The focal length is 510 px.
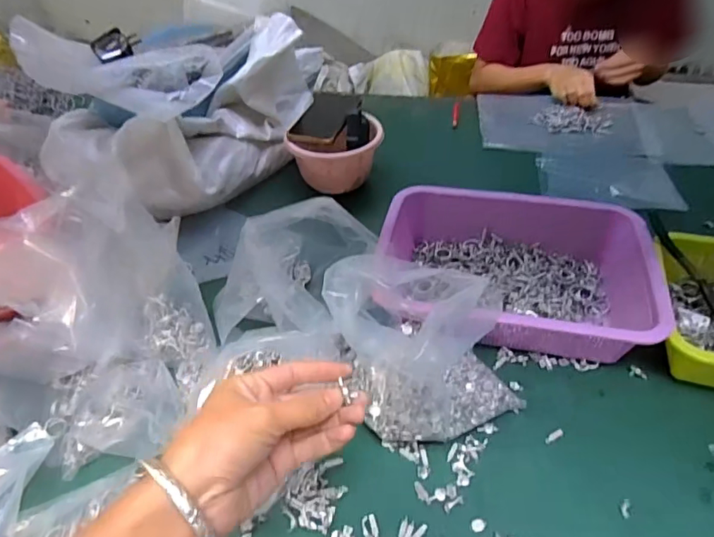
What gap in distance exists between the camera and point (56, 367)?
1.775 feet

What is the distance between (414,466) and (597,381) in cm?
22.1

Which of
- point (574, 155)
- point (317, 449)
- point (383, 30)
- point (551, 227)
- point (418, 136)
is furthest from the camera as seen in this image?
point (383, 30)

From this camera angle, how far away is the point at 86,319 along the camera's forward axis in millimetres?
514

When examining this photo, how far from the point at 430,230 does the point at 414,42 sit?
4.758 feet

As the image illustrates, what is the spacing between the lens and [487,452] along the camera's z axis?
480 millimetres

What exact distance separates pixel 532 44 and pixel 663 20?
265mm

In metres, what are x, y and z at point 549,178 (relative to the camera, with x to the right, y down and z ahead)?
(0.302, -0.141, 0.799)

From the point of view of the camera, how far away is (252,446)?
0.874 feet

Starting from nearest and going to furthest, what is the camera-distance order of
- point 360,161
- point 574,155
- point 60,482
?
point 60,482, point 360,161, point 574,155

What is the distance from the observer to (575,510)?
442 millimetres

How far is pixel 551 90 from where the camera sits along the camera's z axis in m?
1.020

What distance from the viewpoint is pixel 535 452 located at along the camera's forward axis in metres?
0.479

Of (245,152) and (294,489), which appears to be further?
(245,152)

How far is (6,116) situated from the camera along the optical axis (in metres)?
0.793

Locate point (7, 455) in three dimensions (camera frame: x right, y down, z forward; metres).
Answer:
(-0.307, 0.164, 0.447)

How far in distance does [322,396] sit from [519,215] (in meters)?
0.460

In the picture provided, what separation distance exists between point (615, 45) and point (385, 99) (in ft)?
1.730

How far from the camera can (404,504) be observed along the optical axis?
0.447 metres

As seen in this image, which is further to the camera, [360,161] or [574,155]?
[574,155]

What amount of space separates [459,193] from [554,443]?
0.336m

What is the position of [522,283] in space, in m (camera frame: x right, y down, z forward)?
(0.201, 0.018, 0.617)

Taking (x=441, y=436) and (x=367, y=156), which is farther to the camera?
(x=367, y=156)
